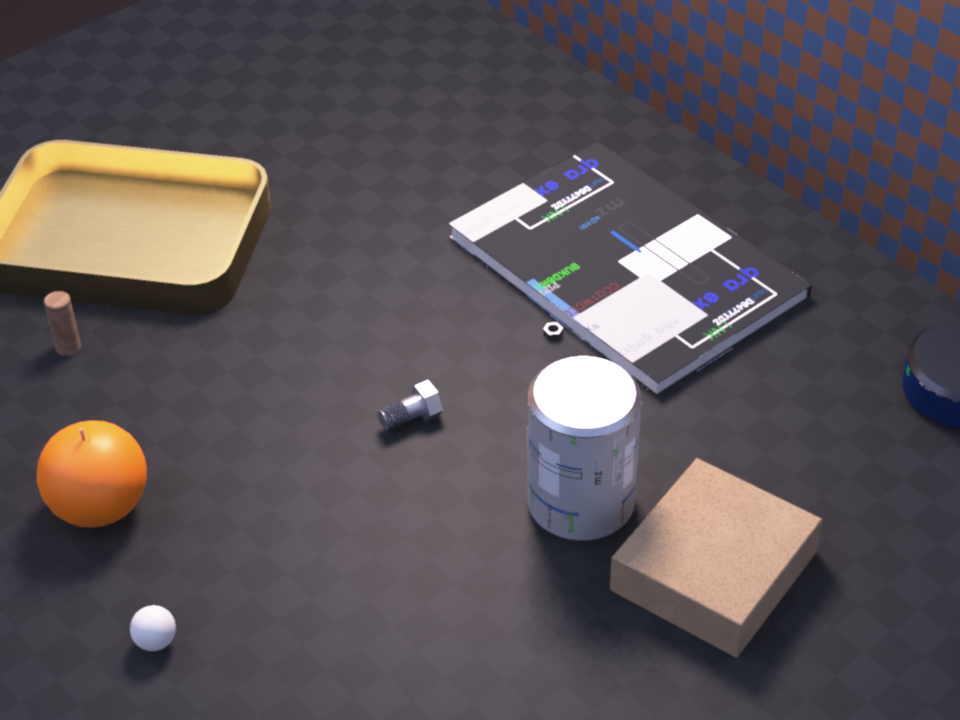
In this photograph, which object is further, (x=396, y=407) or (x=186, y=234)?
(x=186, y=234)

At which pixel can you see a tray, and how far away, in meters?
[130, 226], 1.456 meters

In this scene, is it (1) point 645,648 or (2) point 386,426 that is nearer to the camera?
(1) point 645,648

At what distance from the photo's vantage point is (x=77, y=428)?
1.204m

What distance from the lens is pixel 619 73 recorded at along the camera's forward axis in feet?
6.092

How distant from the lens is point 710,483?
3.938 feet

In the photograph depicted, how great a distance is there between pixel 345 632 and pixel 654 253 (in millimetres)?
423

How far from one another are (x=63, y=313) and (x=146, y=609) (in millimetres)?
283

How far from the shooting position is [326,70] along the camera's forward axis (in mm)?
1617

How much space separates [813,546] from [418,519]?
0.880ft

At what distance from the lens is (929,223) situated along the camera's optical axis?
1601mm

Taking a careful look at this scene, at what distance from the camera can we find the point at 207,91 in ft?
5.237

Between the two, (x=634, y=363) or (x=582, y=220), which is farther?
(x=582, y=220)

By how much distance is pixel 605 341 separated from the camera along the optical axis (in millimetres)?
1331

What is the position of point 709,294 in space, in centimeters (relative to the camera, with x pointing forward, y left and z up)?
(136.7, -17.6, 5.0)

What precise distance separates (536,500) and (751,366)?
0.227 metres

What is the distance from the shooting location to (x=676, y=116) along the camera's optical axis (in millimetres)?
1816

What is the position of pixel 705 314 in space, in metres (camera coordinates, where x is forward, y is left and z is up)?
(1.351, -0.171, 0.035)

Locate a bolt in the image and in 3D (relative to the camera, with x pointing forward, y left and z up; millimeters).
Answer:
[413,406], at (1280, 48, -33)
